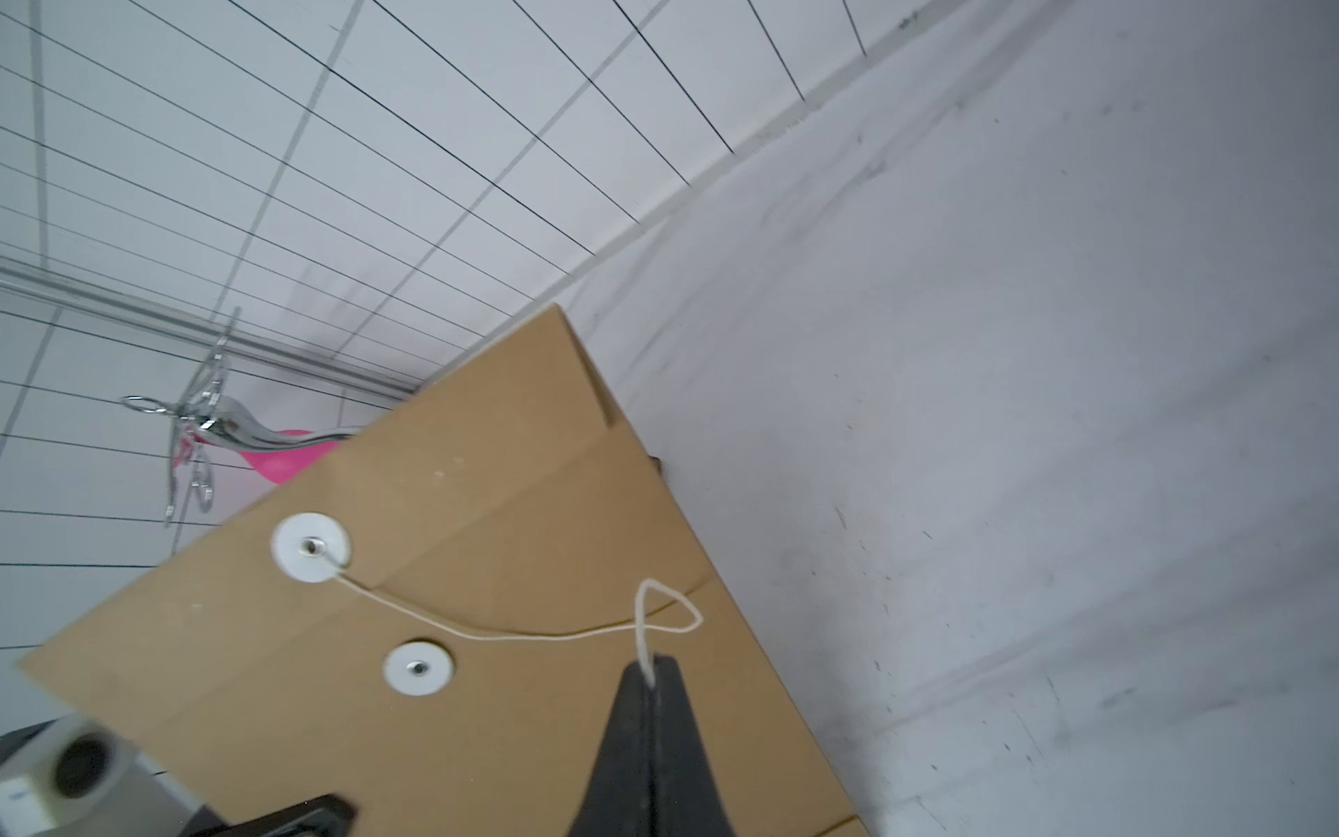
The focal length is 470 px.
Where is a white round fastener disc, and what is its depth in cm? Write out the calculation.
Position in the image: (309, 542)
Endpoints: (271, 547), (351, 547)
Size in pixels = 351 − 271 = 80 px
Physical size ≈ 2.7 cm
Depth = focal length × physical size / size in pixels = 470 × 2.7 / 80 = 15.9 cm
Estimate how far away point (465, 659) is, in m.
0.184
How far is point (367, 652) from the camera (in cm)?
18.1
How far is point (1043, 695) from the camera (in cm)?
23.8
